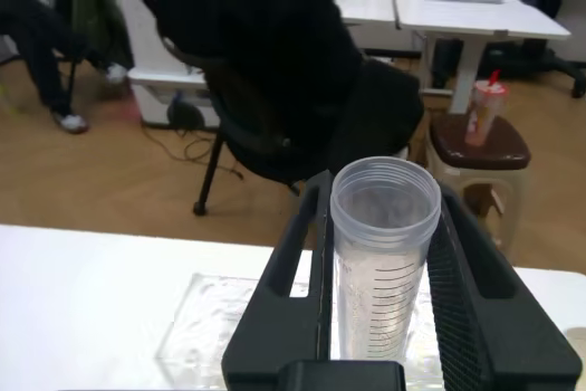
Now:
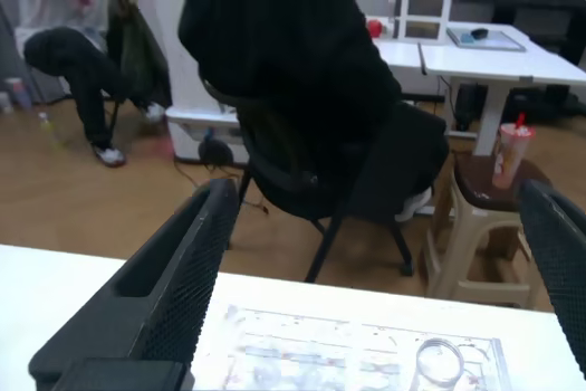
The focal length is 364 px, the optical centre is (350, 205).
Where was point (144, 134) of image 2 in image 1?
[106, 97]
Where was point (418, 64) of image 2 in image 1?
[391, 18]
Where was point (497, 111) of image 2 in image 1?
[472, 67]
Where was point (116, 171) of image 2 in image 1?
[80, 138]
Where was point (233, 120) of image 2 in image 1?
[201, 81]
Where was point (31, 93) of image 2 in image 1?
out of view
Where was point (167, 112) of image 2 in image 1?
[130, 73]
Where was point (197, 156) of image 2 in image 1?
[166, 121]
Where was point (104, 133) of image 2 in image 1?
[61, 97]
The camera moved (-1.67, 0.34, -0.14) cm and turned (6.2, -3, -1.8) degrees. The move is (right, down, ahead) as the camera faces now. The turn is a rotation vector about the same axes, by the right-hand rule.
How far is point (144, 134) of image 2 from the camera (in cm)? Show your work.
Match in image 1: (106, 97)
Lens distortion: small
Corrected for the turn = (106, 97) rotated by (-6.2, 3, 1.8) degrees = (141, 135)
Parallax in x = 141 - 144 = -3 px, too small to triangulate
Estimated depth: about 236.0 cm
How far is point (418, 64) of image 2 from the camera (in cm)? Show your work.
Match in image 1: (391, 18)
Lens distortion: small
Corrected for the turn = (391, 18) rotated by (-6.2, 3, 1.8) degrees = (413, 66)
Parallax in x = 413 - 418 = -5 px, too small to triangulate
Estimated depth: about 131.8 cm
